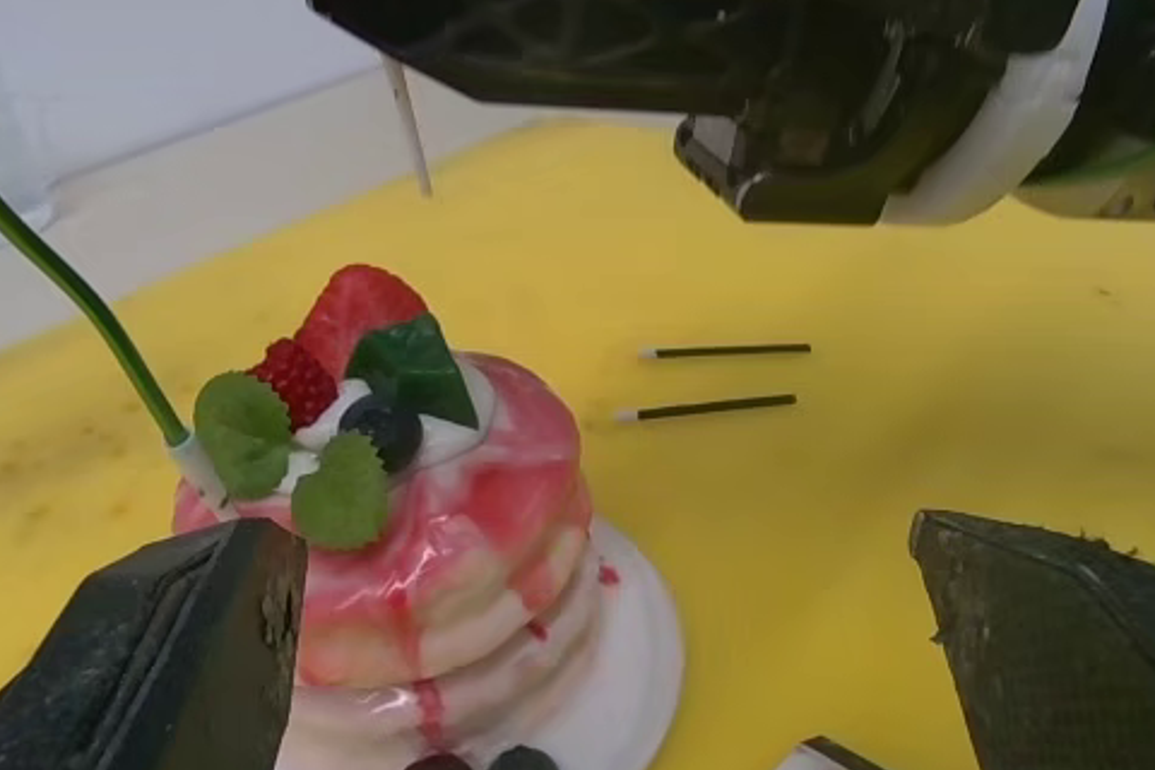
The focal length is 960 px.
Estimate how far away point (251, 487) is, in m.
0.170
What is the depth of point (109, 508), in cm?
31.2
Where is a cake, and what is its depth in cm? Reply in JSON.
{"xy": [455, 593], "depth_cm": 17.2}
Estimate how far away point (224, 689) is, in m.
0.072
